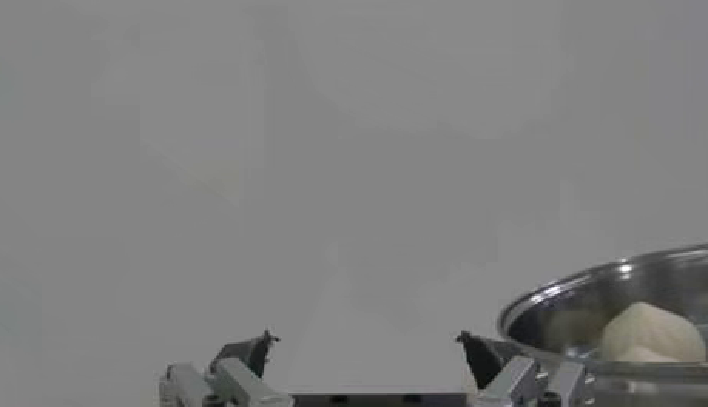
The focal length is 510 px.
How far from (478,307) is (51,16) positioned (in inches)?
25.39

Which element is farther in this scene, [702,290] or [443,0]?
[443,0]

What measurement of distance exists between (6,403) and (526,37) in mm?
806

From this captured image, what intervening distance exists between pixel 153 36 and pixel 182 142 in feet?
0.442

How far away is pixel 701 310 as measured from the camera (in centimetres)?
44.3

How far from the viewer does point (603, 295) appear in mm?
458

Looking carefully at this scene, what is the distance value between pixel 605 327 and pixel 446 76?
351mm

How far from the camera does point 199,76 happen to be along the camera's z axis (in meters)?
0.631

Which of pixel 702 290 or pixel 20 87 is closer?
pixel 702 290

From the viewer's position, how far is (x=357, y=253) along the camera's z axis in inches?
25.38

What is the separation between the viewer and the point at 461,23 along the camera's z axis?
2.127 ft

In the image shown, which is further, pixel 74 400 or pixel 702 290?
pixel 74 400

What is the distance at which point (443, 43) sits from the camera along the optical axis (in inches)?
25.49

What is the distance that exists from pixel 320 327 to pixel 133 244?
258 millimetres

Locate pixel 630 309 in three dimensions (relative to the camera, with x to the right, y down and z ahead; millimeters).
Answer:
(225, 86, 414)

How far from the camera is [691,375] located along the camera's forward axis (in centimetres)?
23.4

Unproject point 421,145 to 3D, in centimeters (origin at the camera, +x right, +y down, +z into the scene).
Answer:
(8.5, -7.2, 64.7)

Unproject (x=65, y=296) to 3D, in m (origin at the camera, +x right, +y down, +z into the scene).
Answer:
(-0.364, 0.118, 0.622)

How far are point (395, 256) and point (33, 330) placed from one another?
1.538ft

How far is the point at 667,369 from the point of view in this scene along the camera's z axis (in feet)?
0.791

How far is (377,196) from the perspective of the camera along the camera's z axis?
2.117 feet
